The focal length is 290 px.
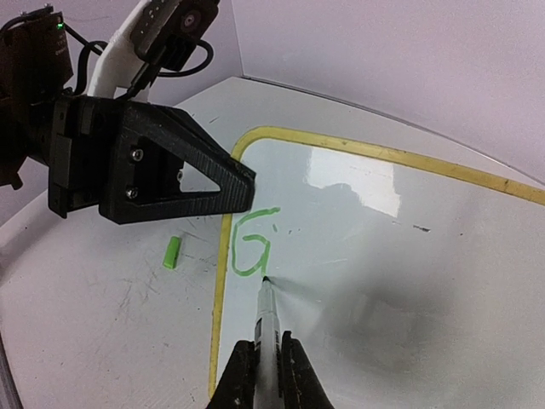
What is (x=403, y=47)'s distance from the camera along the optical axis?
17.50 inches

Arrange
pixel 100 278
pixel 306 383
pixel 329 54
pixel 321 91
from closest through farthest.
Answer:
pixel 306 383 < pixel 100 278 < pixel 329 54 < pixel 321 91

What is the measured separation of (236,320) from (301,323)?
0.130 feet

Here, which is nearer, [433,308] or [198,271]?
[433,308]

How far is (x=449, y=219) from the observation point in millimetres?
101

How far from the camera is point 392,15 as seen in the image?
416 millimetres

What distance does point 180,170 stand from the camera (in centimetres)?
17.1

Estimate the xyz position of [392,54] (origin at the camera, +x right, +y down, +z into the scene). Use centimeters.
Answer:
(23.9, -27.9, 46.7)

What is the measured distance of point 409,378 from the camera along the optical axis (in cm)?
12.1

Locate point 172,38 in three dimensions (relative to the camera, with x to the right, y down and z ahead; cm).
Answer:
(-5.2, -9.2, 14.2)

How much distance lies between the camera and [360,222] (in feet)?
0.389

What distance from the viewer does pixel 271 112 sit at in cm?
56.9

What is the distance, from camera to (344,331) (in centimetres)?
13.3

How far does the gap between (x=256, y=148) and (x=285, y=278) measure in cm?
6.4

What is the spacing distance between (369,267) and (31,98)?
228 millimetres

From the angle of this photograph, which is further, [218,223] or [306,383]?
[218,223]

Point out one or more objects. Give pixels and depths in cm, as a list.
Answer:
- green marker [266, 319]: 10.8 cm

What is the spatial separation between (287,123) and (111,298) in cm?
41.2
